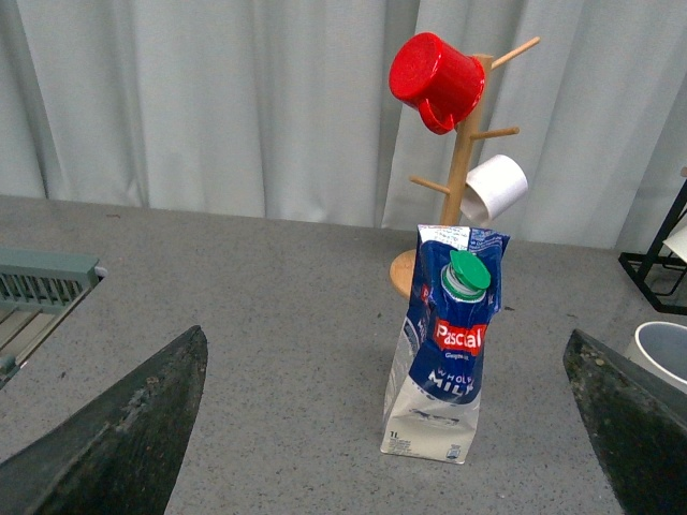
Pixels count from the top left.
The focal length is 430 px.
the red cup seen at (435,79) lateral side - right
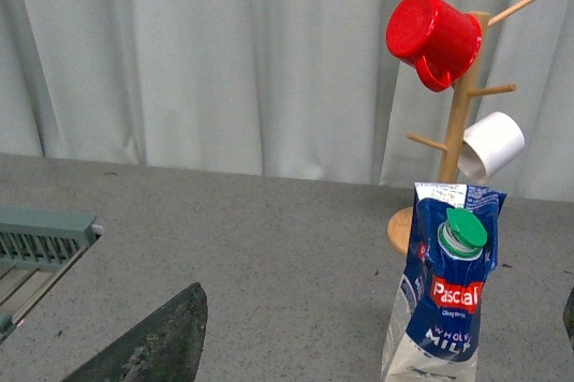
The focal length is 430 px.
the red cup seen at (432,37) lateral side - right
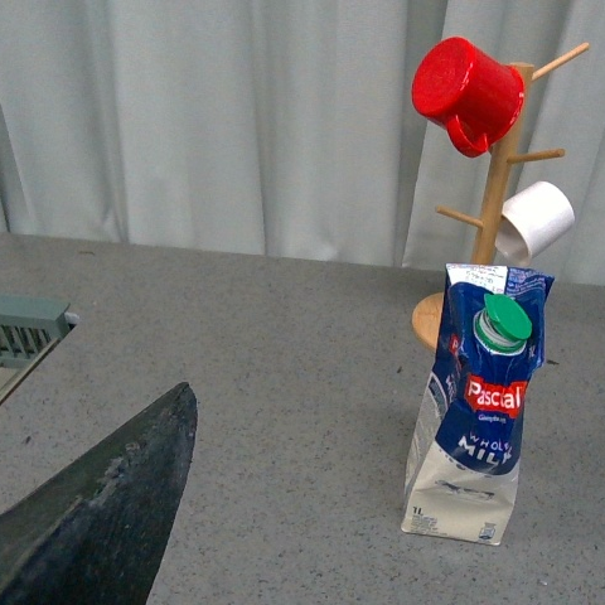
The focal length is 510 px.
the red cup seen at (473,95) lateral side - right
